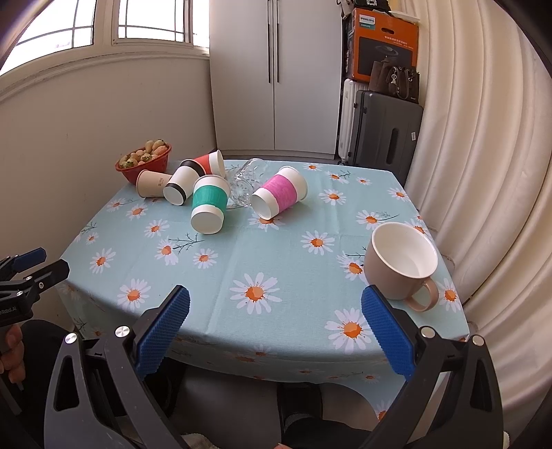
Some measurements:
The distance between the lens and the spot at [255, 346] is twenty-two centimetres.
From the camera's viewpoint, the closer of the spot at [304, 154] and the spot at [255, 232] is the spot at [255, 232].
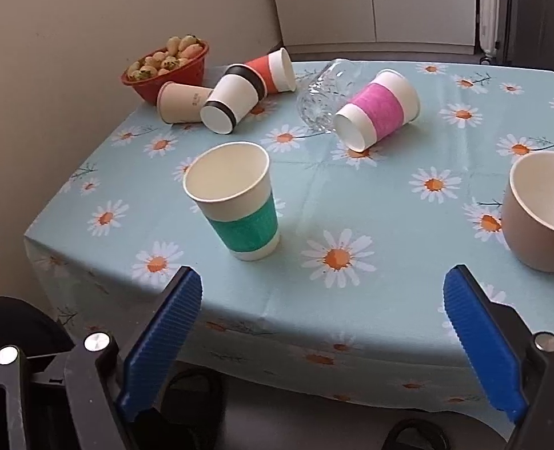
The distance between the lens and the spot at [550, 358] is six centimetres.
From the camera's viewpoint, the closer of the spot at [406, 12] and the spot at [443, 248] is the spot at [443, 248].
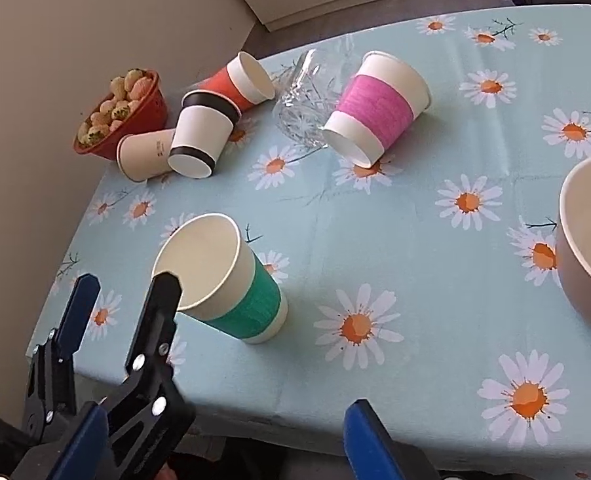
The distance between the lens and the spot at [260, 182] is forty-three centimetres.
